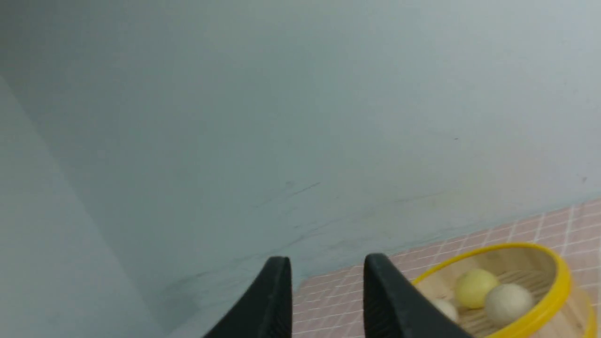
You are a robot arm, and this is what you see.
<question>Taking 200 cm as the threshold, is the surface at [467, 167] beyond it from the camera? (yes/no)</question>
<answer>no</answer>
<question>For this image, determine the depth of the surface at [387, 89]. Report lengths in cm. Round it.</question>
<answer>That's 74 cm.</answer>
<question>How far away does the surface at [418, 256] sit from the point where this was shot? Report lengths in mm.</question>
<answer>Looks like 778 mm.</answer>
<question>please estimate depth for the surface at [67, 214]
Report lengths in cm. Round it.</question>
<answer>The surface at [67, 214] sits about 102 cm away.</answer>
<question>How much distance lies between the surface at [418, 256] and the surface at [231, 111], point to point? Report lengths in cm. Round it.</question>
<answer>They're about 45 cm apart.</answer>
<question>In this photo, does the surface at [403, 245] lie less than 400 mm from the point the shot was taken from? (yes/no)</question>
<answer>no</answer>
